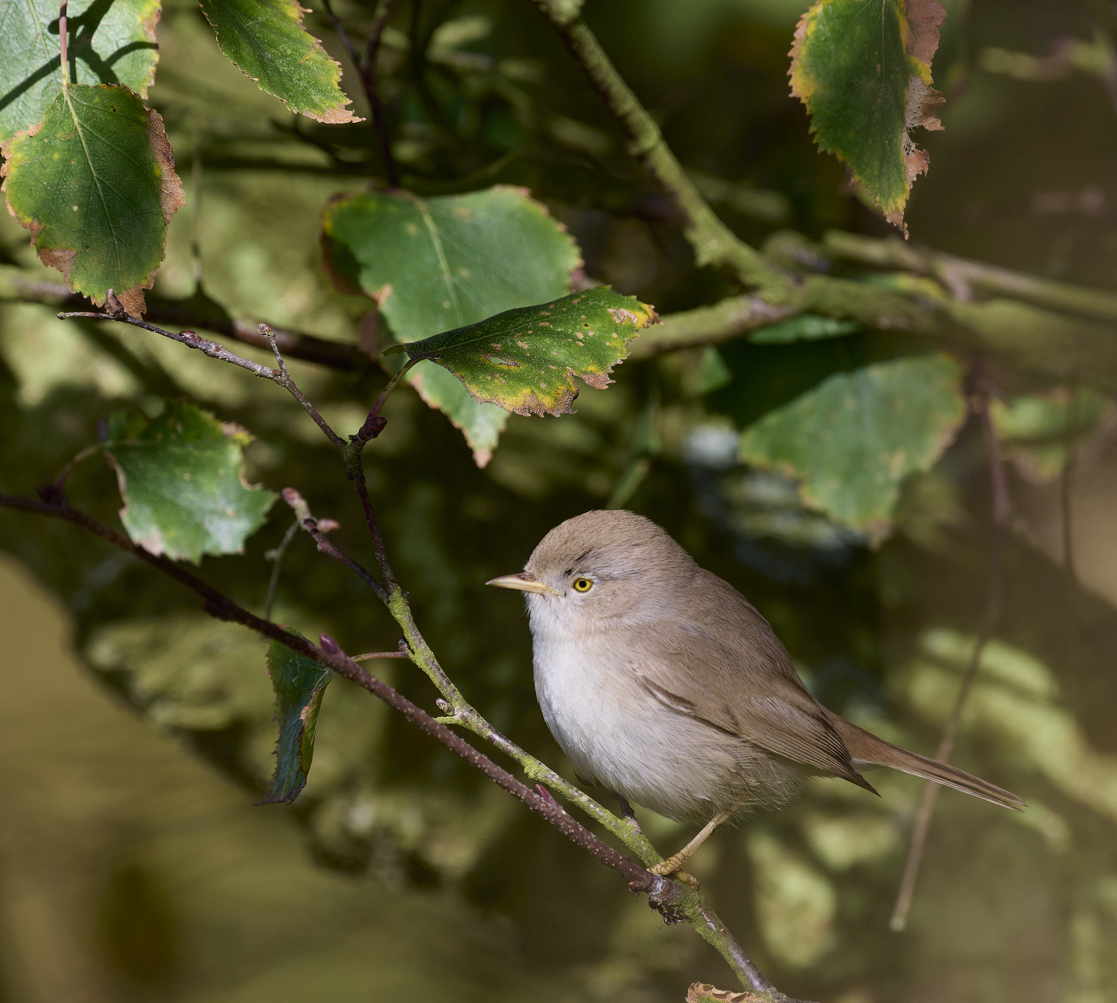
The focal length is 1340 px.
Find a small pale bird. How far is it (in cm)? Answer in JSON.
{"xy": [683, 685], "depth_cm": 26.4}
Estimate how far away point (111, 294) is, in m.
0.211
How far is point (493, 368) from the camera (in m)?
0.204
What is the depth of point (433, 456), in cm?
36.2
